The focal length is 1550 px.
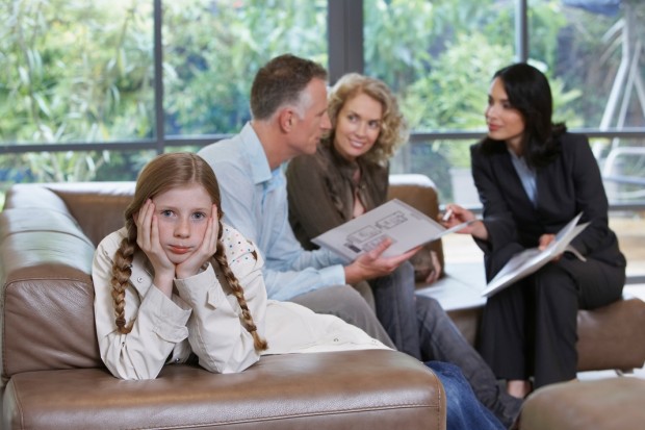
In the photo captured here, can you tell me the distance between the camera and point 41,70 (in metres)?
7.30

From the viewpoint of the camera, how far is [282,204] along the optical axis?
4776 millimetres

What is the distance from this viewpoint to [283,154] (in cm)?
472

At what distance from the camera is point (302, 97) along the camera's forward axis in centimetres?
476

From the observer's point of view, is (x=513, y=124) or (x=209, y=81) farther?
(x=209, y=81)

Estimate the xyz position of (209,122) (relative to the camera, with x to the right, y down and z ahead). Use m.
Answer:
(-0.56, -0.46, 7.71)

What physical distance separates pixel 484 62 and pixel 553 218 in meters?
2.56

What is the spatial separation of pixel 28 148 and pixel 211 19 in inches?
43.7

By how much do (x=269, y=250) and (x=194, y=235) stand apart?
149cm

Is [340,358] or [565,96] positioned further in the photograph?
[565,96]

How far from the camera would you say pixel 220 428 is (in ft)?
10.2

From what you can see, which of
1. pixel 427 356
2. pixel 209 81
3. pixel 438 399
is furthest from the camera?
pixel 209 81

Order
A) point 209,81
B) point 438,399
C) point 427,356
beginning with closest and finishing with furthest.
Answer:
point 438,399 < point 427,356 < point 209,81

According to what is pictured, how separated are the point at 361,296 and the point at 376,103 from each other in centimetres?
108

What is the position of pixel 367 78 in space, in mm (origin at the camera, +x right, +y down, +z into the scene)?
(160, -482, 5486)

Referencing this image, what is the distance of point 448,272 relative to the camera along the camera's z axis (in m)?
6.27

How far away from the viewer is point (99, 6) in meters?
7.39

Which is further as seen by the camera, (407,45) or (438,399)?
(407,45)

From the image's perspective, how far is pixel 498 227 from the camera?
5.62 m

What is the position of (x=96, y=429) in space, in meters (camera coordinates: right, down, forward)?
(-0.44, 0.42, 3.05)

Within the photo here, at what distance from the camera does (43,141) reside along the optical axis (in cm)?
736

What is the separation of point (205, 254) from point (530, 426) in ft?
3.50

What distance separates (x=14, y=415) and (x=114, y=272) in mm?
447
